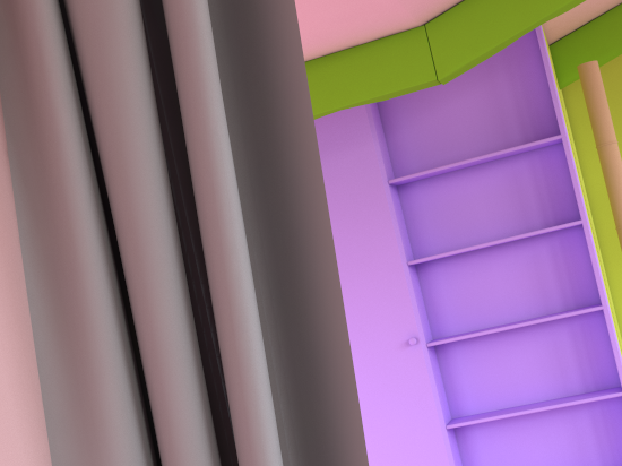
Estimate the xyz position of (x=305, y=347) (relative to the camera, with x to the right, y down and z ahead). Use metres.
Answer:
(-0.01, 0.13, 1.11)

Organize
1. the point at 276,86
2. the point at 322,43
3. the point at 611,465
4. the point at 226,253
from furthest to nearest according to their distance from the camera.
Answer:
the point at 611,465 > the point at 322,43 > the point at 276,86 > the point at 226,253

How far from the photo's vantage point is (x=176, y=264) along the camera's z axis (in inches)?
41.4

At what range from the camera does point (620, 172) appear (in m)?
6.02

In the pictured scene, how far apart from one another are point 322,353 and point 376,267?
4.58 metres

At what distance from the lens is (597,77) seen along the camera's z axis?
19.9 feet

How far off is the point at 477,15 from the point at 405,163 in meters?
1.32

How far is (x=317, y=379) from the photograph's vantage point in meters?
1.10

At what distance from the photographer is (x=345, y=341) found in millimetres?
1031

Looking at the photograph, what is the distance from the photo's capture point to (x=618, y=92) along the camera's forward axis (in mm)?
7404

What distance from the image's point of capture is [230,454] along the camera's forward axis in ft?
3.93

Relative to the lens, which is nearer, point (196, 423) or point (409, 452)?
point (196, 423)

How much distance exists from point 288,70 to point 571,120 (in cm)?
675

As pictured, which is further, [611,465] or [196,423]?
[611,465]

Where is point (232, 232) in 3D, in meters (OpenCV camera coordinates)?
(-0.08, 0.00, 1.01)

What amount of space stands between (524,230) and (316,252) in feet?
15.6

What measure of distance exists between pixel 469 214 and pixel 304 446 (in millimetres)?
4723

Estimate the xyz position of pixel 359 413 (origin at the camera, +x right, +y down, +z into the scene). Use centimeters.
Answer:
(5, 19, 102)

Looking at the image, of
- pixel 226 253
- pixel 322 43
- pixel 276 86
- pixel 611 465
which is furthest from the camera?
pixel 611 465

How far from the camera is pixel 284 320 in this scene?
1142mm

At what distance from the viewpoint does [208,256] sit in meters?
1.04

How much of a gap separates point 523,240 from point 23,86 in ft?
15.7
